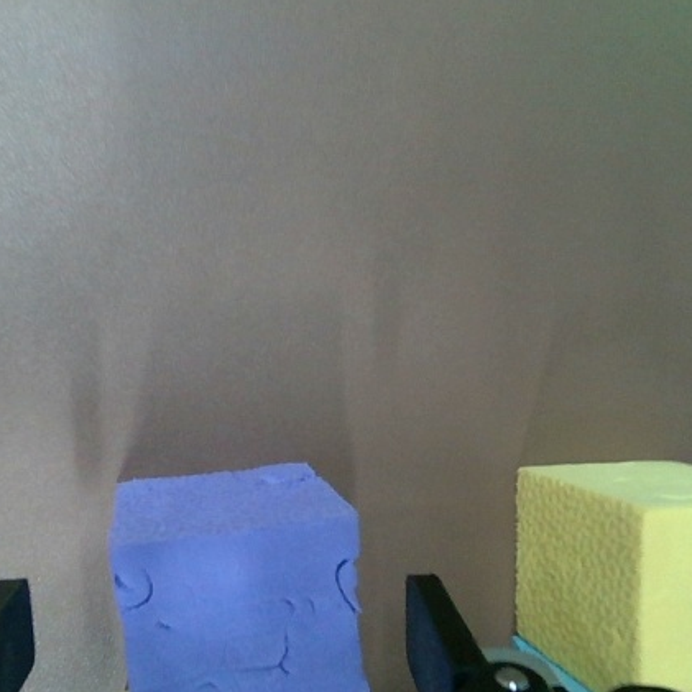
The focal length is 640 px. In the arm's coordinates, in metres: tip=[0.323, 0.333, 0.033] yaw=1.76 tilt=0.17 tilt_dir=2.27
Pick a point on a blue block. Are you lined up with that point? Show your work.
Blue block: at (234, 572)
Where the gripper would land: (219, 586)
Gap right in the picture ≈ 0.001 m
Gap up in the picture ≈ 0.013 m
Picture right, in the arm's axes = (cos(yaw), sin(yaw)) = (cos(1.76), sin(1.76)) = (-0.188, 0.982)
Picture up, in the arm's axes = (-sin(yaw), cos(yaw)) = (-0.982, -0.188)
Move = gap right × picture right + gap up × picture up = 0.001 × (-0.188, 0.982) + 0.013 × (-0.982, -0.188) = (-0.013, -0.001) m
New position = tip + move = (0.323, 0.333) + (-0.013, -0.001) = (0.310, 0.332) m
Length of the move = √((-0.013)² + (-0.001)²) = 0.013 m
Lined up (within 0.02 m)? 0.013 < 0.02, so yes
